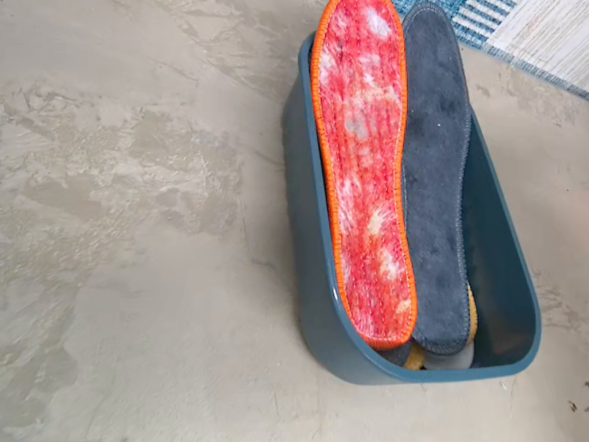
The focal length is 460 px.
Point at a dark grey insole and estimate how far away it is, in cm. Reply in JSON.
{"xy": [438, 179], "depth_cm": 35.1}
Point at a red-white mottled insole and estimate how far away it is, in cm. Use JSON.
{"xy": [362, 179], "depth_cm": 30.0}
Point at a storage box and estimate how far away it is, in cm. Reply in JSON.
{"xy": [310, 298], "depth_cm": 26.7}
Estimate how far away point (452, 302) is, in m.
0.321
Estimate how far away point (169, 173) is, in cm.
28.8
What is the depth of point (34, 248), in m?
0.231
